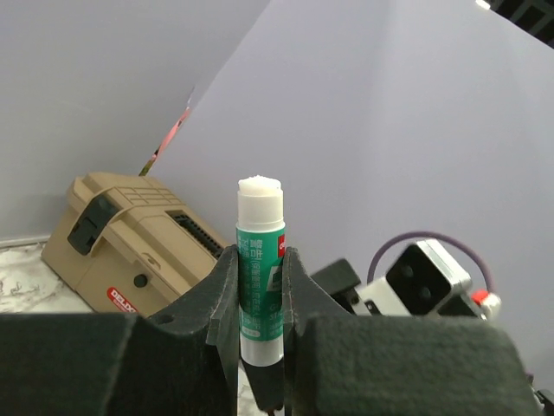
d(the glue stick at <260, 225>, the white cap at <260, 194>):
1.2cm
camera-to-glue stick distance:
12.9cm
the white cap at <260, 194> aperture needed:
1.7cm
